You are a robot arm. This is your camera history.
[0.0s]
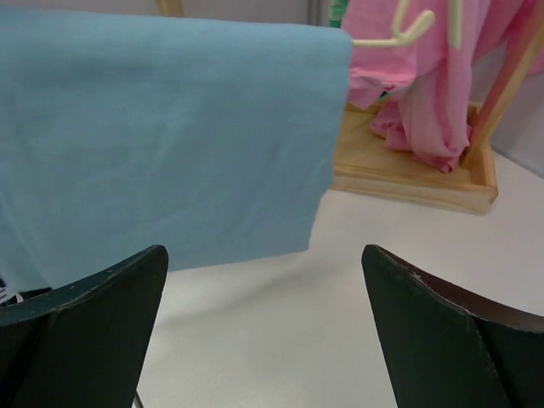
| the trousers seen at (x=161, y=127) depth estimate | 226 mm |
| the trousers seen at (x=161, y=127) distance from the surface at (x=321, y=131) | 118 mm |
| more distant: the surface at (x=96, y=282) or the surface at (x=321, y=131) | the surface at (x=321, y=131) |
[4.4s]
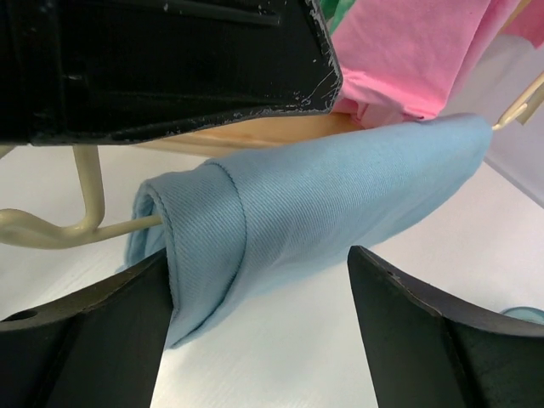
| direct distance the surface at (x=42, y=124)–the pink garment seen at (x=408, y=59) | 215 mm |
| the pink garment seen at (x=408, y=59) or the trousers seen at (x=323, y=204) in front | the trousers |
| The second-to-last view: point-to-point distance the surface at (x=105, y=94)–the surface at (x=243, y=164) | 107 mm |
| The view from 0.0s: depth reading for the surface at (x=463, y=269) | 477 mm |
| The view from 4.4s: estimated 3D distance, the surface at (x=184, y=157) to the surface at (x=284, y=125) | 167 mm |
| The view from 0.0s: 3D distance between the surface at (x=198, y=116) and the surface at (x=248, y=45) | 56 mm |
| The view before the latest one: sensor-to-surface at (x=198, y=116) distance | 226 mm |
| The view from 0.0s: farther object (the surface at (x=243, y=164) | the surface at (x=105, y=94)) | the surface at (x=243, y=164) |
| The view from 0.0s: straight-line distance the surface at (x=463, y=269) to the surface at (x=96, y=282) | 507 mm |
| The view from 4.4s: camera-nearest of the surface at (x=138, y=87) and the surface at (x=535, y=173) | the surface at (x=138, y=87) |
